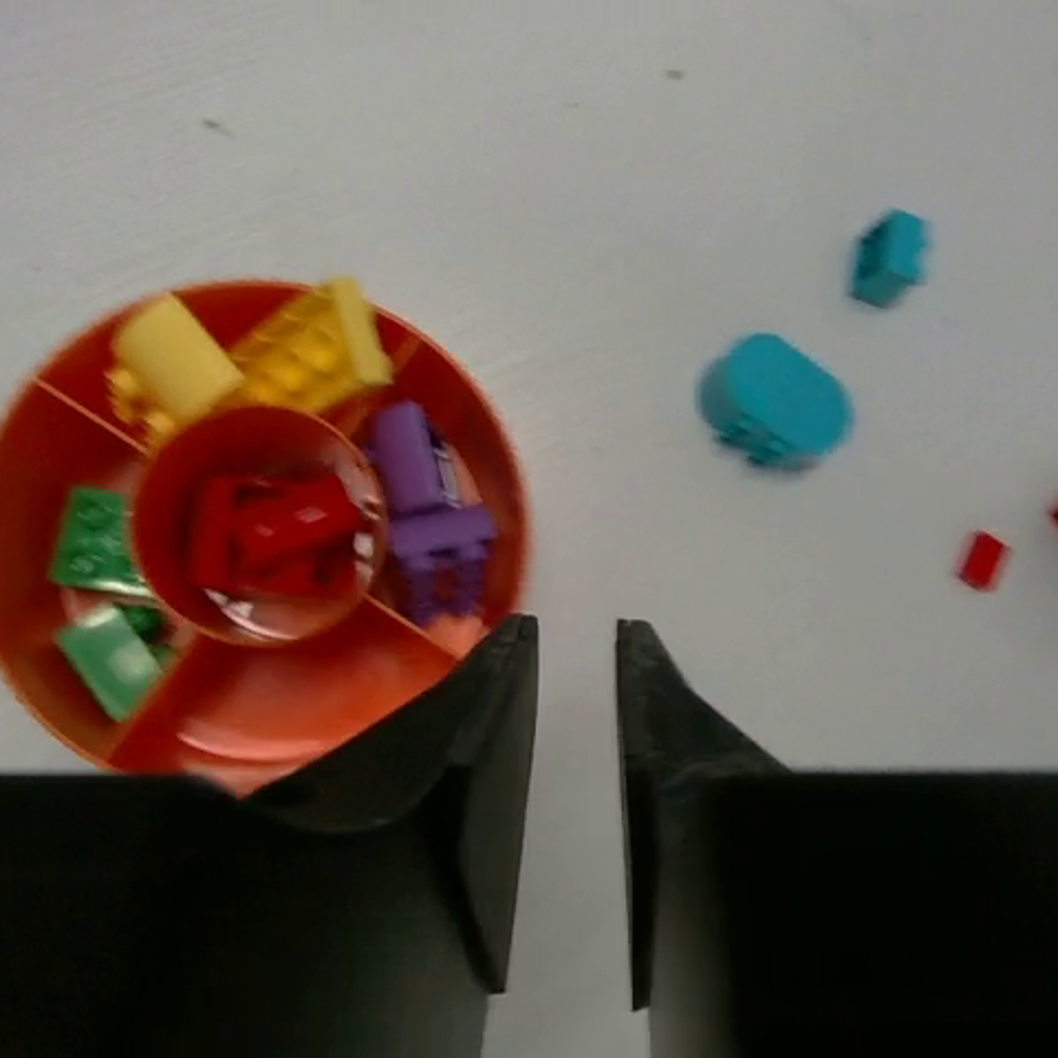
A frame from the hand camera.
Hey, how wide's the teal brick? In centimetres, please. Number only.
3.3
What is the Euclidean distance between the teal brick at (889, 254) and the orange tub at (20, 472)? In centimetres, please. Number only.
34.5
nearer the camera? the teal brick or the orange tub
orange tub
